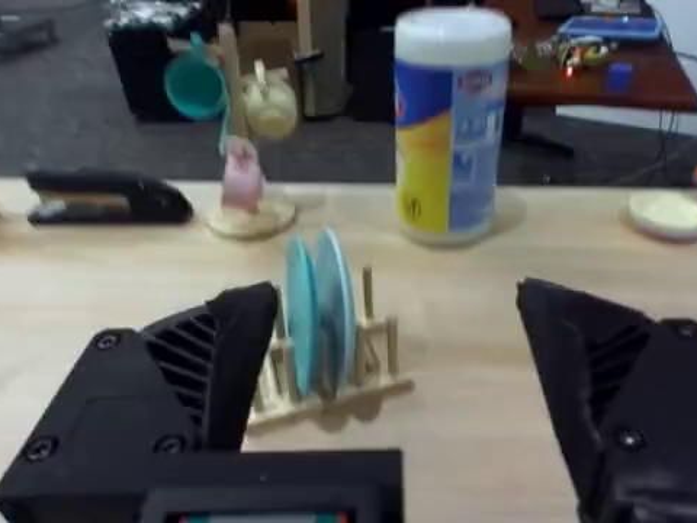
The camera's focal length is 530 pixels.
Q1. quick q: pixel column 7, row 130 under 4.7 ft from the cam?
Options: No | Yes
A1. No

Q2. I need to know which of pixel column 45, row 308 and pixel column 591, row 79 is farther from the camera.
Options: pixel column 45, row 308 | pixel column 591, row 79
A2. pixel column 591, row 79

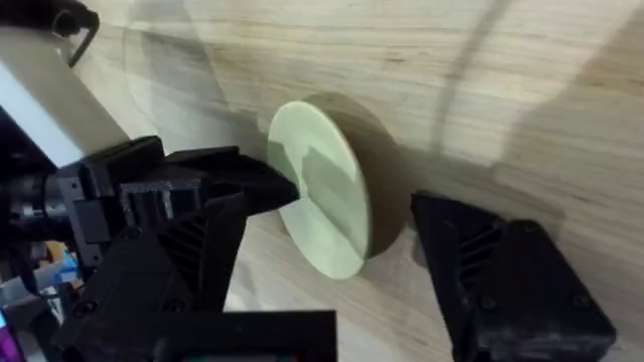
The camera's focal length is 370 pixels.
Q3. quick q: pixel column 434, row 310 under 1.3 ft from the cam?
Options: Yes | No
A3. Yes

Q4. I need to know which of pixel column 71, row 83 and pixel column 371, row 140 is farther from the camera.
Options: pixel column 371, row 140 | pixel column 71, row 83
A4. pixel column 71, row 83

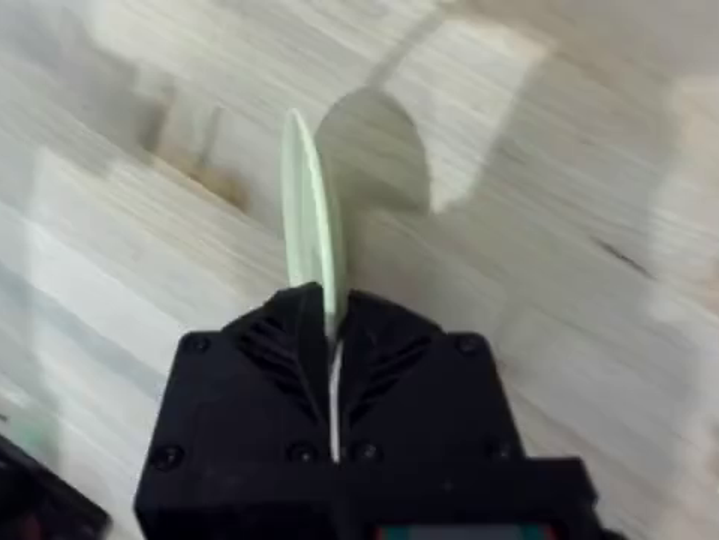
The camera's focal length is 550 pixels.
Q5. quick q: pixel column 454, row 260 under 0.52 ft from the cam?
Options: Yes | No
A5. No

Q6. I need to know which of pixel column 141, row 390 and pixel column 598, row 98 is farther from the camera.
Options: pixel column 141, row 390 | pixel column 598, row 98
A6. pixel column 141, row 390

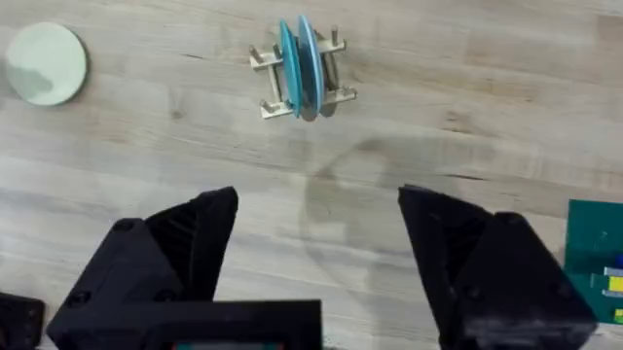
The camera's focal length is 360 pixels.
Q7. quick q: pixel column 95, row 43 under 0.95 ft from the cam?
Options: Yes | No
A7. No

